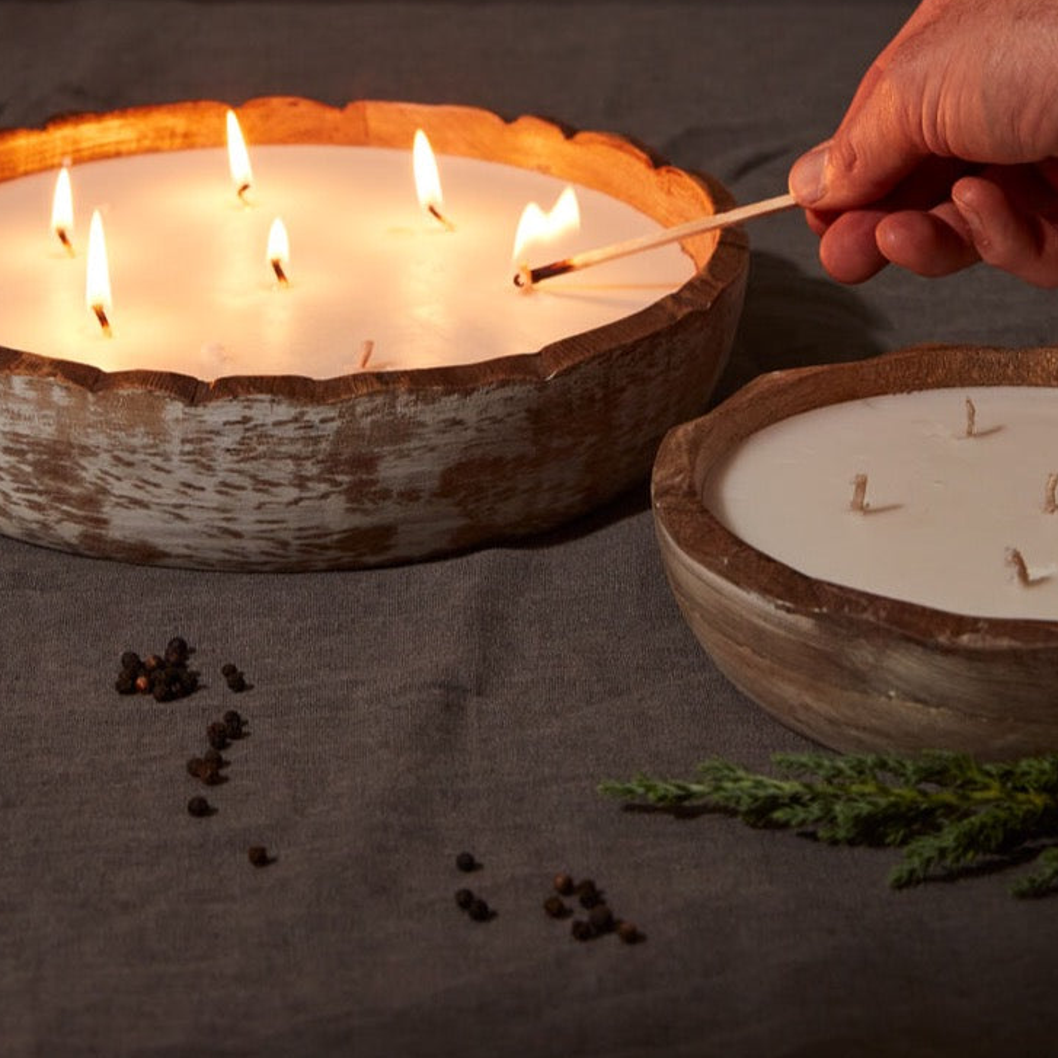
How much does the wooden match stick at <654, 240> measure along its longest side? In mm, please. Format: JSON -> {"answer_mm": 94}
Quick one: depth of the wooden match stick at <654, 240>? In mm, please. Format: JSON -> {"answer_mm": 1019}
